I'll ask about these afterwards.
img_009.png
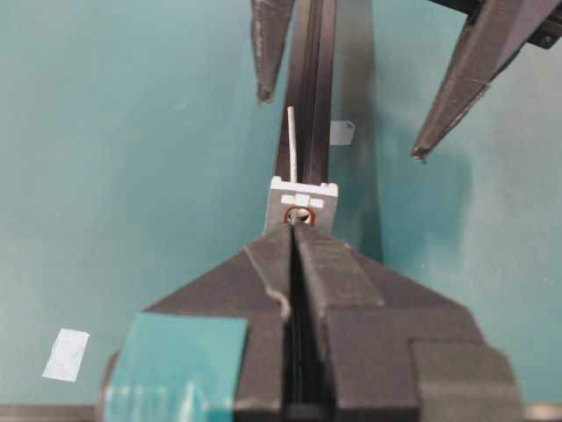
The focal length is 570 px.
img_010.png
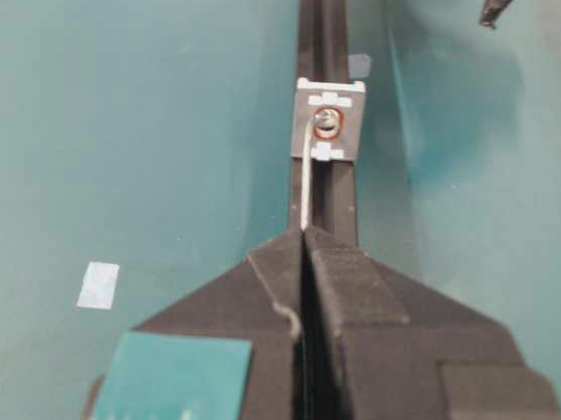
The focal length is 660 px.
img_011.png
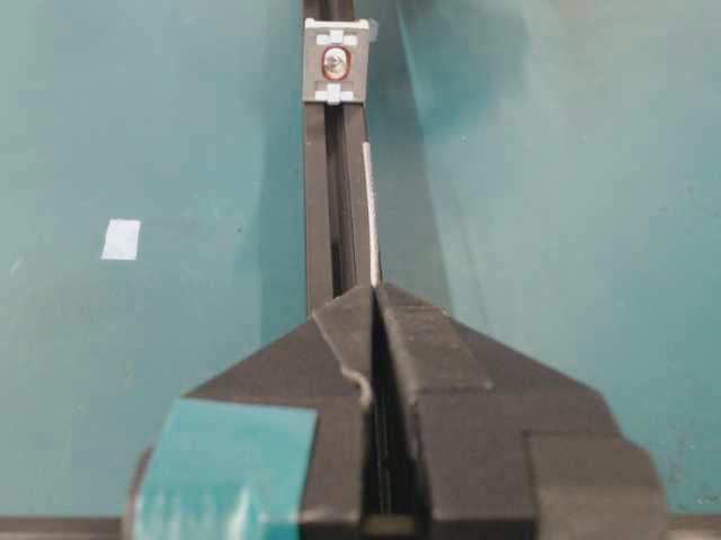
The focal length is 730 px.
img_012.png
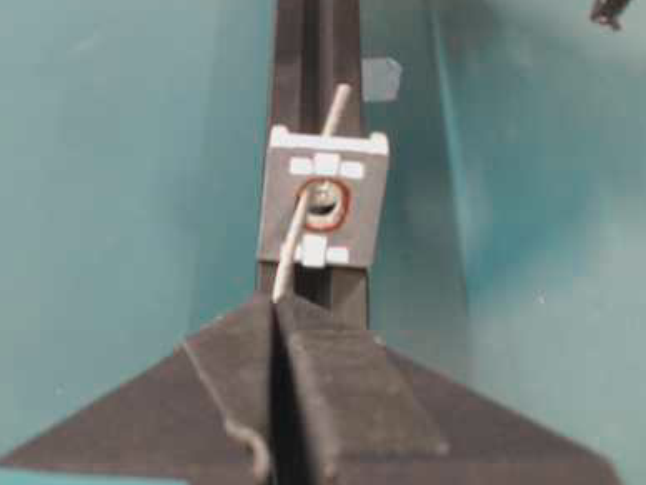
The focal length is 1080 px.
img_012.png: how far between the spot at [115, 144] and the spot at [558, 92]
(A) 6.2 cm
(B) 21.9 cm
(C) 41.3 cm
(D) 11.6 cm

D

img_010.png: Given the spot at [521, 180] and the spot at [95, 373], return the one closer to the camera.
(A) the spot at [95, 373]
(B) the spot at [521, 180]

A

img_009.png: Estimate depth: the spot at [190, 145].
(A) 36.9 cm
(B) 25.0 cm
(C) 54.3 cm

B

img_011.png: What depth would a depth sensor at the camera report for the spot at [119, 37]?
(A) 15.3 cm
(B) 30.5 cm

B

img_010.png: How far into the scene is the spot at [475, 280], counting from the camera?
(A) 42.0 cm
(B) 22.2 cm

B

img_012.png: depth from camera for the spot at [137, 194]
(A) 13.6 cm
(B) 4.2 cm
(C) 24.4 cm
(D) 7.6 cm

C

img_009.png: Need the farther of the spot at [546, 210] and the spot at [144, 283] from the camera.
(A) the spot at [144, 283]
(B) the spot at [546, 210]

B

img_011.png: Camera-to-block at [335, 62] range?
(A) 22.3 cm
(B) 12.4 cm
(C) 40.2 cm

A

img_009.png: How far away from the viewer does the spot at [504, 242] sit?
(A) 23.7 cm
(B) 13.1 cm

A

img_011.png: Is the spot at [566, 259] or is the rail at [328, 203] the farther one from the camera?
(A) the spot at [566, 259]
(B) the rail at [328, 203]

A

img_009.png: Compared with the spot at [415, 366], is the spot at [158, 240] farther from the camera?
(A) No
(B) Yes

B

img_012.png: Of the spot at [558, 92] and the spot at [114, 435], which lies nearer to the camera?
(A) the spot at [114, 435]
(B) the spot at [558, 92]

A

